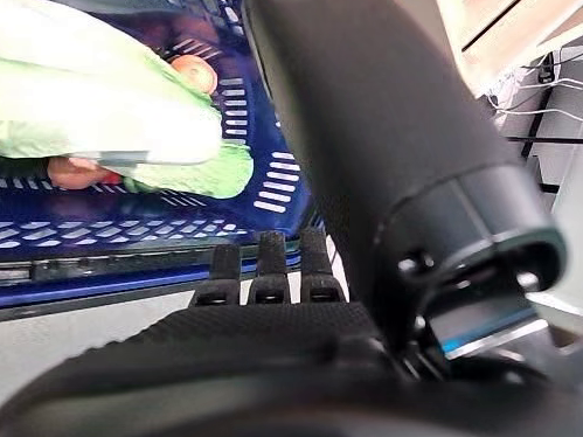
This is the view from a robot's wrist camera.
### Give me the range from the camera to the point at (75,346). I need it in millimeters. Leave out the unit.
607

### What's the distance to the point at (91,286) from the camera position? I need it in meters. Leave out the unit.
0.297

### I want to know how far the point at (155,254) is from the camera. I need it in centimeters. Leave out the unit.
34.9

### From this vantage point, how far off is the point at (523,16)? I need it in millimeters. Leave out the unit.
339

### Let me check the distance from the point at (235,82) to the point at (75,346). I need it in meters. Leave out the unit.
0.499

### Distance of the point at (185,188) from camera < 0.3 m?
no

